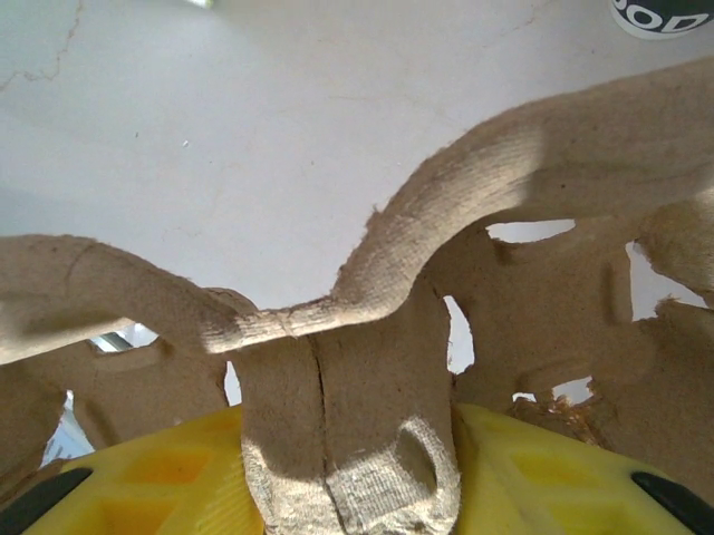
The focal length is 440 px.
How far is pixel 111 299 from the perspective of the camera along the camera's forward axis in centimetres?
6.1

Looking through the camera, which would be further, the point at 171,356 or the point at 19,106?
the point at 19,106

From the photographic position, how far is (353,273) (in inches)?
2.49

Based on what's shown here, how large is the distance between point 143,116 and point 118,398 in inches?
12.97

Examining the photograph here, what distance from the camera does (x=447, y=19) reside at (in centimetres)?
29.3

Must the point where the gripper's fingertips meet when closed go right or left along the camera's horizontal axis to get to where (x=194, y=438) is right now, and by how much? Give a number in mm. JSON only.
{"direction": "left", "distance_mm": 28}

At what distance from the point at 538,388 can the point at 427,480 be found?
42 millimetres

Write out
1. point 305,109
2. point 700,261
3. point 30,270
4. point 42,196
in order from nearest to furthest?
point 30,270 → point 700,261 → point 305,109 → point 42,196

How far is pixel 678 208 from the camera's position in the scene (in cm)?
8.1

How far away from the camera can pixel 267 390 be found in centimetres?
7.0

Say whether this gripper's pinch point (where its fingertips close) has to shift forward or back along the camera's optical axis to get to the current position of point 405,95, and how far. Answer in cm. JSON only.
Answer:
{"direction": "forward", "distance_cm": 20.5}

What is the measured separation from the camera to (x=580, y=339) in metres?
0.095

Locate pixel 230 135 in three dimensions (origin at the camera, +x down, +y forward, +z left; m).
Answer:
(-0.102, 0.336, 0.096)

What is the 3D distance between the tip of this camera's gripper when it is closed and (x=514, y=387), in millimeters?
35

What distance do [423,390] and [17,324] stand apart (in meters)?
0.067

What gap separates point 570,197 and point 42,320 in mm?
87

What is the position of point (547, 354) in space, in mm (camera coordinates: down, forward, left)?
(19, 96, -42)

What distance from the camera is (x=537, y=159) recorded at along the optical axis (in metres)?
0.061

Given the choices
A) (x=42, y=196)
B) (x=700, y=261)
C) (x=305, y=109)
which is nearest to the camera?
(x=700, y=261)

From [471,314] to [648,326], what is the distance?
0.130 feet

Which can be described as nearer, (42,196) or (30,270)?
(30,270)

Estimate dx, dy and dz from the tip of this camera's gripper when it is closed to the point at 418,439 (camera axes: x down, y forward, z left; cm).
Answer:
(-0.7, -2.6, -0.9)

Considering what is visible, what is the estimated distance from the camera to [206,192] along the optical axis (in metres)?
0.340

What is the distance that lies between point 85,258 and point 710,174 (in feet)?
0.307

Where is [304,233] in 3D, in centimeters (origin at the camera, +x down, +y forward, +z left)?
(-2.5, 31.6, 3.7)

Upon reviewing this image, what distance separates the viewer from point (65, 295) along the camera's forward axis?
0.063 metres

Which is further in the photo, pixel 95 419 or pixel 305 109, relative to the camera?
pixel 305 109
